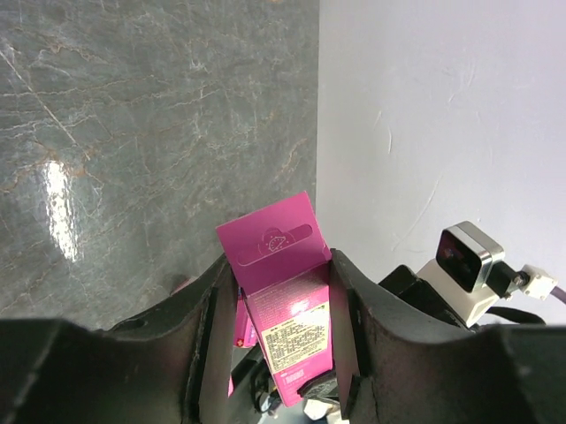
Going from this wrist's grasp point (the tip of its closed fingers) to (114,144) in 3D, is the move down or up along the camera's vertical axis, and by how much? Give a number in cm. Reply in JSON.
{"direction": "up", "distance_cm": 7.4}

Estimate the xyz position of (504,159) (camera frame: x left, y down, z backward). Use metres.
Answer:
(-0.456, -0.113, -0.723)

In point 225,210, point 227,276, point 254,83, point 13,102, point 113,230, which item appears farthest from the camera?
point 254,83

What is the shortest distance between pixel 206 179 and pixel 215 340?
33.1cm

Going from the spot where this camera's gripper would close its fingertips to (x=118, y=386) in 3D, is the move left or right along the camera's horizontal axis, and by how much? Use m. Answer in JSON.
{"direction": "left", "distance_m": 0.021}

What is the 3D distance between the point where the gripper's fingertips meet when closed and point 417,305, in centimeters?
17.4

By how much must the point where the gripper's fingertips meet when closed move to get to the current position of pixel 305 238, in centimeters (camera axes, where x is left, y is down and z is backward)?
(-0.9, -0.8, 1.1)

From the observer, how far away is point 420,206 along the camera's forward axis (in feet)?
2.606

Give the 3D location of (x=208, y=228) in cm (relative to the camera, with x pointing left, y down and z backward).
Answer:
(9.5, 1.8, -41.3)

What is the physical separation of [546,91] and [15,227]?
0.862 meters

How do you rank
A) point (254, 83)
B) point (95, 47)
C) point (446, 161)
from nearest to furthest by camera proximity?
point (95, 47) < point (254, 83) < point (446, 161)

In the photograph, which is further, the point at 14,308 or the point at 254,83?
the point at 254,83

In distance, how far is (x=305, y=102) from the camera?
714 millimetres

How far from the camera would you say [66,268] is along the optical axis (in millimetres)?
245

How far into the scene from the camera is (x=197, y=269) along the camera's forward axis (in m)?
0.397

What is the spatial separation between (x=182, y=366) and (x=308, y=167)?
719mm

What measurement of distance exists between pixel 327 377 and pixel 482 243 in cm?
15.1

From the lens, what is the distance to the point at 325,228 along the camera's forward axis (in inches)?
34.41

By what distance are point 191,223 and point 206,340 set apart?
0.315m

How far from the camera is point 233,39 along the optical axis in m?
0.435

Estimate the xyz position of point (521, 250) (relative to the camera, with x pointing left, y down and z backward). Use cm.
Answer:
(-50.4, 8.0, -74.1)

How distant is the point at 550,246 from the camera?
0.720 metres

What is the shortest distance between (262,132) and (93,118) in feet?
0.988

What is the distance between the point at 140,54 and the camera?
29.5 cm

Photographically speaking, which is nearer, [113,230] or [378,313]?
[378,313]

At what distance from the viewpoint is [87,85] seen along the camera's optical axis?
0.251m

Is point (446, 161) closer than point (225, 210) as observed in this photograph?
No
